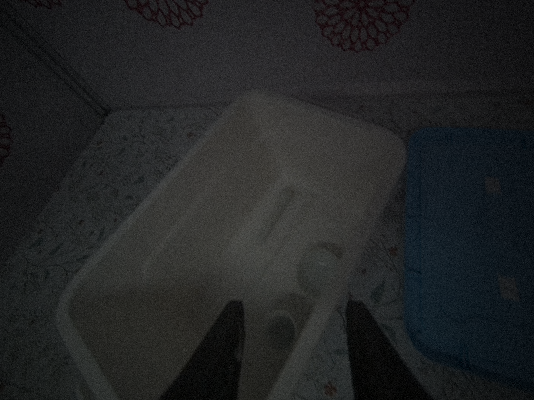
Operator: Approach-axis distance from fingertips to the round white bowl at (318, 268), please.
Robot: Approx. 21.0 centimetres.
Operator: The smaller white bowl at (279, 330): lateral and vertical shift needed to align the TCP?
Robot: Move 1.7 centimetres to the left and 22.7 centimetres down to align with the smaller white bowl at (279, 330).
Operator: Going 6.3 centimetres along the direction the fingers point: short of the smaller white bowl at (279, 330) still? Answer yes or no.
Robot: yes
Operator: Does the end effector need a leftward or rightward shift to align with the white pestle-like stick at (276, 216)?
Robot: Left, judging by the image.
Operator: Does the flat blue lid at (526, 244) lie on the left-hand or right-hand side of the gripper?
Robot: Right for the flat blue lid at (526, 244).
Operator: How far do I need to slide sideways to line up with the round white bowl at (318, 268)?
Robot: Just about 3.6 centimetres to the right.
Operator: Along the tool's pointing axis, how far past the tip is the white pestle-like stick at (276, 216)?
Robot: About 30.4 centimetres.
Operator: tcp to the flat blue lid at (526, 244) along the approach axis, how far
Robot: I'd say 19.8 centimetres.
